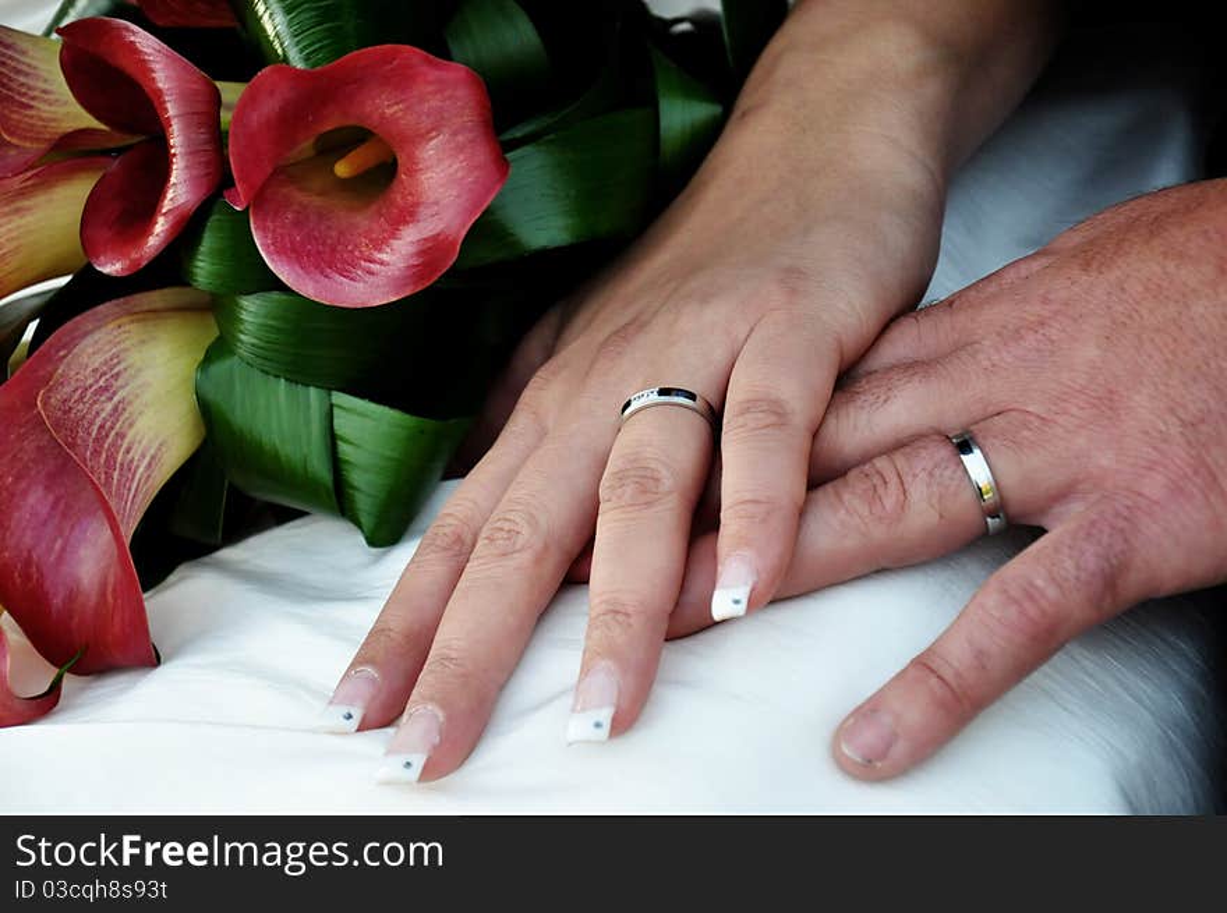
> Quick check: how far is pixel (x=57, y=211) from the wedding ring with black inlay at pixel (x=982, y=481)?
roughly 19.5 centimetres
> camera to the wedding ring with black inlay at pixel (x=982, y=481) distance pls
roughly 37.7 centimetres
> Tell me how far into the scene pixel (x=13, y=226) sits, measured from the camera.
roughly 40.7 centimetres
